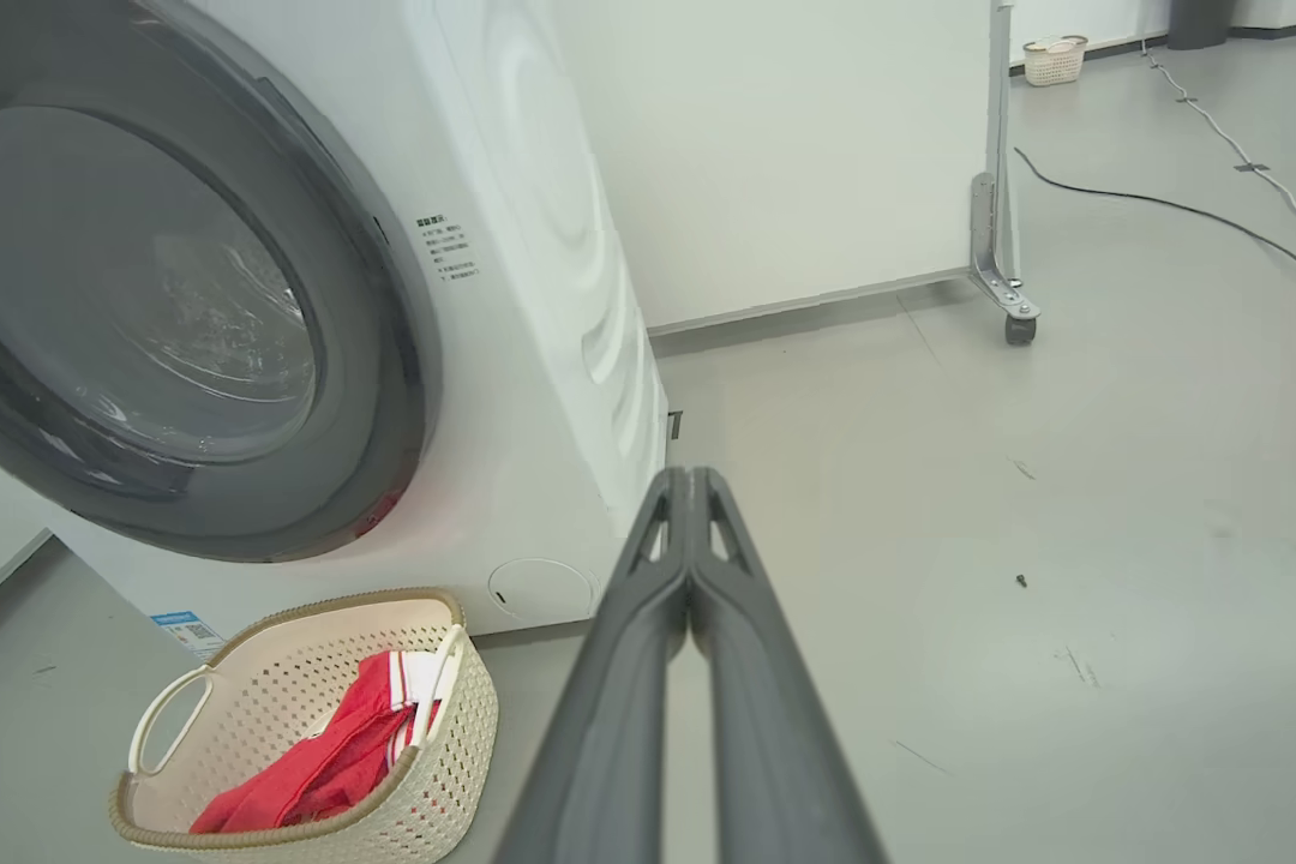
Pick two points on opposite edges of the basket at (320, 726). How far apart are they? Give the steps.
Actual span ≈ 31.3 cm
Edges: (137, 726), (496, 726)
Apparent span = 496 - 137 = 359 px
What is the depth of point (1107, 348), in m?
0.829
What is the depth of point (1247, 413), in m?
0.662
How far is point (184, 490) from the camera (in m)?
0.526
